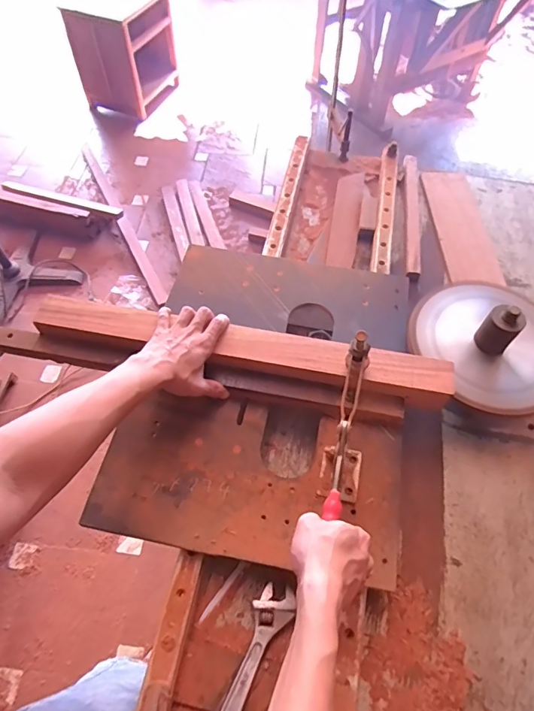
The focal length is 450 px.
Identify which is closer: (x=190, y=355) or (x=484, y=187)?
(x=190, y=355)

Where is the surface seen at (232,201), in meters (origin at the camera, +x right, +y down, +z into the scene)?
(-0.170, -0.747, 2.188)

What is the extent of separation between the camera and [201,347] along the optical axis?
2.021 ft

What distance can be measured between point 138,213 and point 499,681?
2.118m

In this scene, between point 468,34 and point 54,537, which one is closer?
point 54,537

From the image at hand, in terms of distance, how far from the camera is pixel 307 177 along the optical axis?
40.34 inches

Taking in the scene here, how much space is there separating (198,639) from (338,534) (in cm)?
24.6

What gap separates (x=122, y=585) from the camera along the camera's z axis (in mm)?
1259

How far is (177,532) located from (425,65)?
2.525 metres

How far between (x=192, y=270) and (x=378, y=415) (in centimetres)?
40.7

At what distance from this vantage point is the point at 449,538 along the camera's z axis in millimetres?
617

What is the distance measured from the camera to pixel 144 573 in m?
1.274

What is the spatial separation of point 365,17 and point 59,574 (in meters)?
2.688

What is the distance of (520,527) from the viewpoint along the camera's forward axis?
63.0cm

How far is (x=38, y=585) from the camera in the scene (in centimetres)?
127.1

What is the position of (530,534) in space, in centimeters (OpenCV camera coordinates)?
(36.6, 24.9, 62.5)

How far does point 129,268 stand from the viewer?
1.914 meters

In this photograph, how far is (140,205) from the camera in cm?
217.7

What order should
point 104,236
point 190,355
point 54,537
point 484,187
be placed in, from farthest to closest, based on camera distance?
point 104,236
point 54,537
point 484,187
point 190,355

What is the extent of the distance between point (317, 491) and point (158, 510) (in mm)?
208

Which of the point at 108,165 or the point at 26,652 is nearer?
the point at 26,652

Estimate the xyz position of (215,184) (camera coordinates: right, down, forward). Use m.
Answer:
(-0.262, -0.870, 2.290)

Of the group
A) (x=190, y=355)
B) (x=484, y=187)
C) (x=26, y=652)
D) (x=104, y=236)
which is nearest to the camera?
(x=190, y=355)
